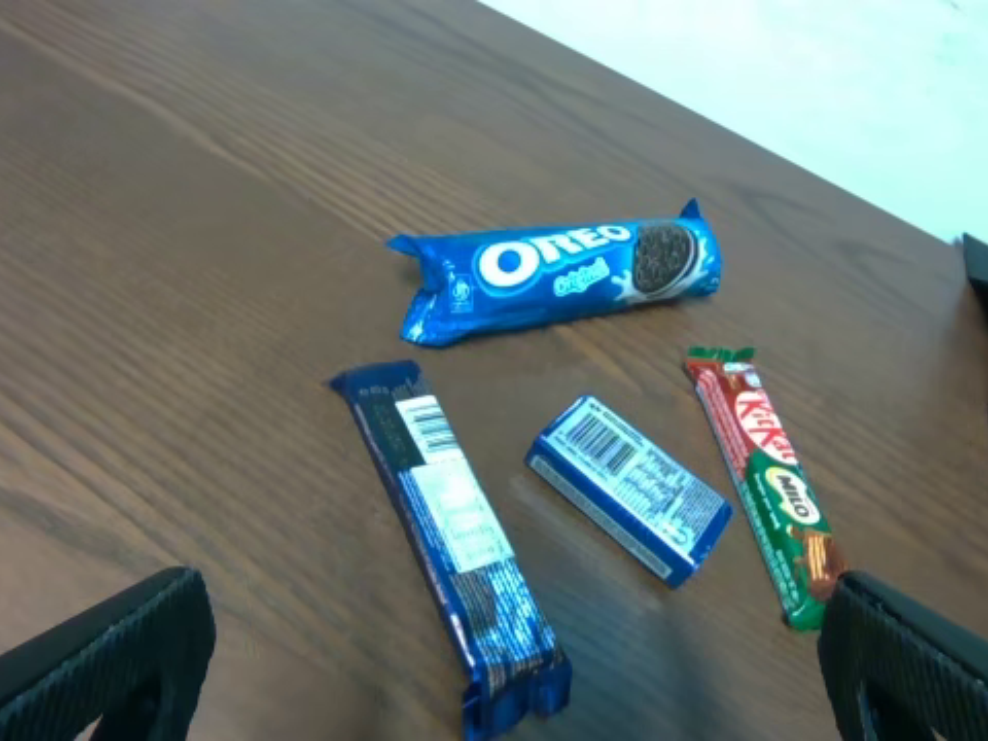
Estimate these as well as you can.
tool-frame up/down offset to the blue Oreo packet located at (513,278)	0.8 inches down.
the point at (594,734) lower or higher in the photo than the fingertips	Lower.
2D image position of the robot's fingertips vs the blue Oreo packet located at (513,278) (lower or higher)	Lower.
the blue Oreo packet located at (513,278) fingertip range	8.5 inches.
